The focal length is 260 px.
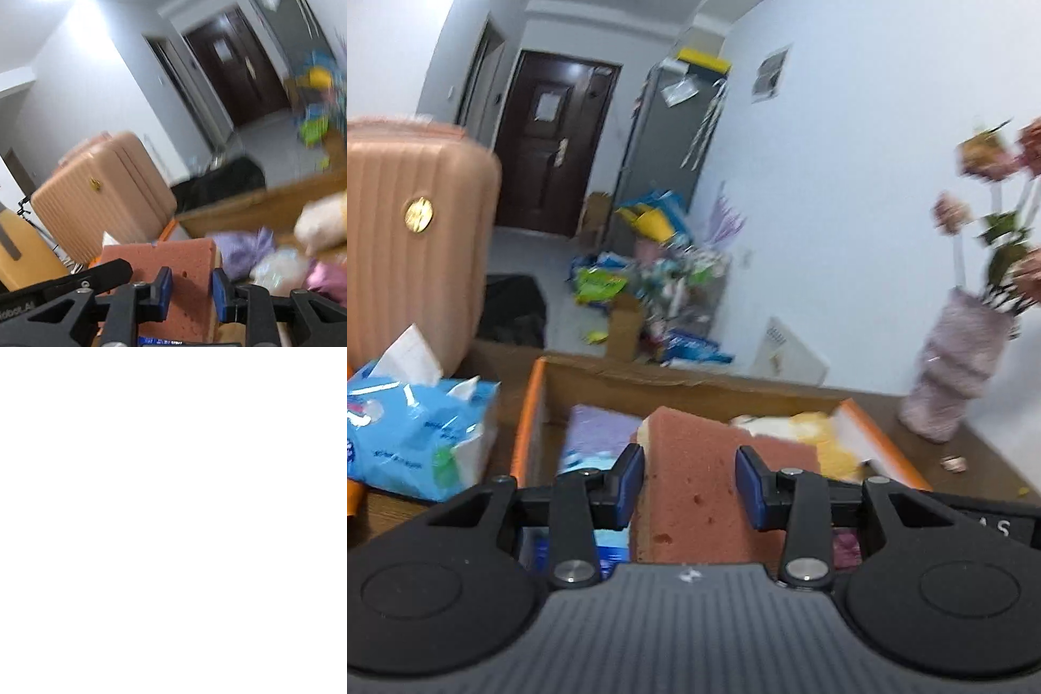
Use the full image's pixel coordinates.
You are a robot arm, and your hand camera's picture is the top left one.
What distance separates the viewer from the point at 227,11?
147.43 inches

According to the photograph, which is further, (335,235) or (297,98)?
(297,98)

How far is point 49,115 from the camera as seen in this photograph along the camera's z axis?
3263 millimetres

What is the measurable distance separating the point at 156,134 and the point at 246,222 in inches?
99.00

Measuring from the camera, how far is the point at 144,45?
3.083 meters

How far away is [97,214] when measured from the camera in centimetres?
48.7

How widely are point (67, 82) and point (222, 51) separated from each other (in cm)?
266.6

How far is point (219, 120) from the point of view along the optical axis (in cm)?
425.2

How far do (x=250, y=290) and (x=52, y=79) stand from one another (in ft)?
11.800

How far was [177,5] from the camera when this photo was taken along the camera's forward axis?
3.758 meters

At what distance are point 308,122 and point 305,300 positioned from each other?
265.6 centimetres

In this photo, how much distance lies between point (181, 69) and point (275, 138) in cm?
177.8

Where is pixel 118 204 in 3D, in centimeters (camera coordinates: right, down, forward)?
(-9.9, 5.5, 45.5)

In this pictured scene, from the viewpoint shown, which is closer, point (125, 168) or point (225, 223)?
point (225, 223)

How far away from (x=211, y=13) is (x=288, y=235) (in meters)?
4.628

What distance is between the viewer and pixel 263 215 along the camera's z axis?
32.7cm

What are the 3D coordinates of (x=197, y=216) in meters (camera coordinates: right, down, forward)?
(0.037, 0.065, 0.382)

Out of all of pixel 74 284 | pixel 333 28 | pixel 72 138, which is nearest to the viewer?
pixel 74 284

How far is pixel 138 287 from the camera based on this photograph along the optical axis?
93mm

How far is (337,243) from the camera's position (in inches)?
9.52

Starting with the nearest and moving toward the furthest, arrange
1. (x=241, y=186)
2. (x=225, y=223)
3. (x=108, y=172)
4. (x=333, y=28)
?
1. (x=225, y=223)
2. (x=108, y=172)
3. (x=241, y=186)
4. (x=333, y=28)

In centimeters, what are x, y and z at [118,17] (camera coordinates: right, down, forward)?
(-71.8, -200.6, 279.0)

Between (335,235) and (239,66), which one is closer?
(335,235)
